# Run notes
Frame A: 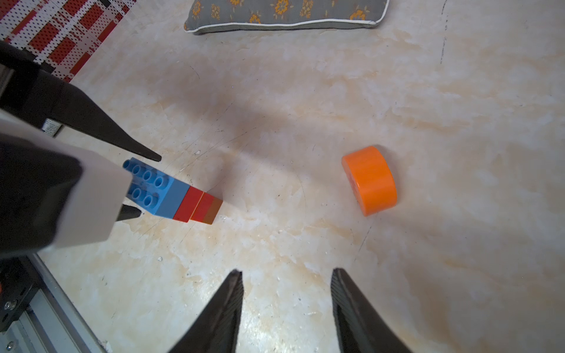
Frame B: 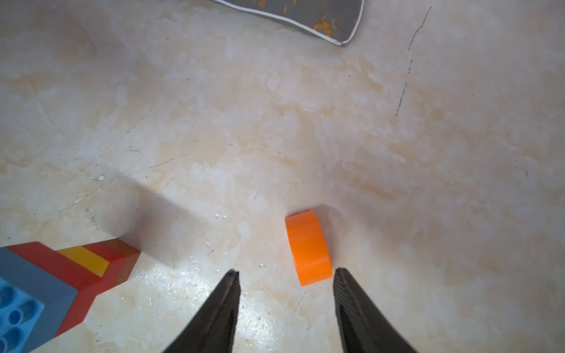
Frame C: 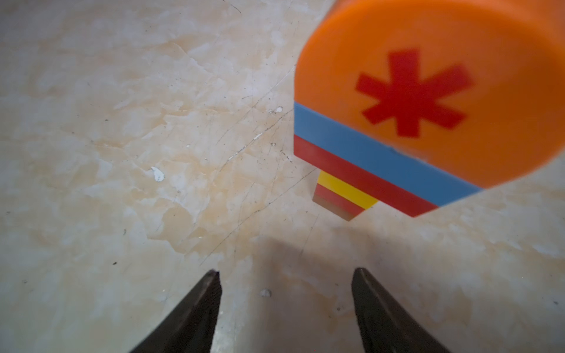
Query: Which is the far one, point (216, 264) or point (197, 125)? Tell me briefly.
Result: Farther: point (197, 125)
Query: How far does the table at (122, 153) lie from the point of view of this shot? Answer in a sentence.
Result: I'd say 17.8 centimeters.
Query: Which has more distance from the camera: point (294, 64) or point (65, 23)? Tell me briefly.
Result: Farther: point (65, 23)
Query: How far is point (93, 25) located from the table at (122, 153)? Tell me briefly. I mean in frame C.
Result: Just about 19.7 centimeters.
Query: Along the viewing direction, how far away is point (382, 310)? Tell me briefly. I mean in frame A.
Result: Somewhere near 17.8 centimeters.
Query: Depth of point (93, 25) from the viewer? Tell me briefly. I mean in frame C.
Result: Roughly 24.8 centimeters.
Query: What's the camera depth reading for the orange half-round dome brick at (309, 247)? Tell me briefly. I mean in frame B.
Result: Roughly 18.0 centimeters from the viewpoint.
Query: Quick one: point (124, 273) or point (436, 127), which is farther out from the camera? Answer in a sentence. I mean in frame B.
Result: Point (436, 127) lies farther out.
